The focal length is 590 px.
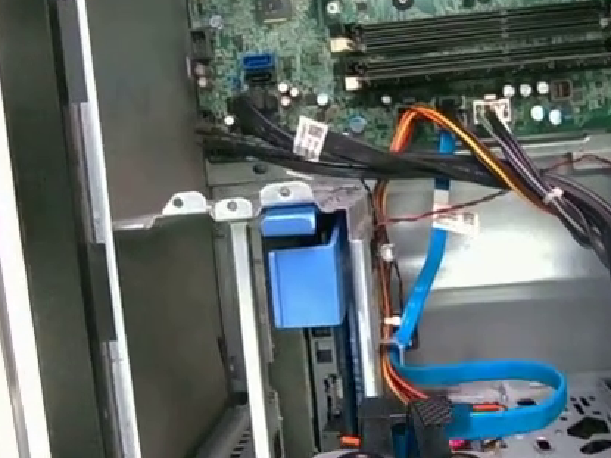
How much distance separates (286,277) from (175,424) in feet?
0.383

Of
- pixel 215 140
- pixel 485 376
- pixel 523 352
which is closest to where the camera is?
pixel 485 376

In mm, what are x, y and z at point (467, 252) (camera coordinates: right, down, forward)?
(96, 14, 339)

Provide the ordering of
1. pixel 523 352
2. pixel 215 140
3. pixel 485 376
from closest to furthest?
pixel 485 376 → pixel 215 140 → pixel 523 352

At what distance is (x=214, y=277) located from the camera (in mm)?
356

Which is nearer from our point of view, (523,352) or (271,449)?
(271,449)

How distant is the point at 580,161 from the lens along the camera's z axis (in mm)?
308

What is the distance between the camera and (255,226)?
0.662ft

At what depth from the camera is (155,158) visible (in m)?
0.272

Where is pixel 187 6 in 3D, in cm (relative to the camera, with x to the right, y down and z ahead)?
(-6.6, -12.5, 33.0)

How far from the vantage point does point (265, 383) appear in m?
0.206

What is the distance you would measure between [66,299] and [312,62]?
0.623 feet

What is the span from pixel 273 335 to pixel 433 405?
0.068 metres

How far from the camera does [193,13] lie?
1.088 ft

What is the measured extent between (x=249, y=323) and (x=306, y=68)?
17.3 cm

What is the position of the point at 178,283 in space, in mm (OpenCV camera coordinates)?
(-62, 27, 299)

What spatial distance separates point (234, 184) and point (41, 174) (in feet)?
0.551

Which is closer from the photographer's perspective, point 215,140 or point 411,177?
point 411,177

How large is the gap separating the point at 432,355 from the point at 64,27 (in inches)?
10.37

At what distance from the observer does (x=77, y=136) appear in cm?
18.9

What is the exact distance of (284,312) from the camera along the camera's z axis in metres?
0.196

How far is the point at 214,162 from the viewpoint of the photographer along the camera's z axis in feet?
1.121

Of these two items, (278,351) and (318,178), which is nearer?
(278,351)
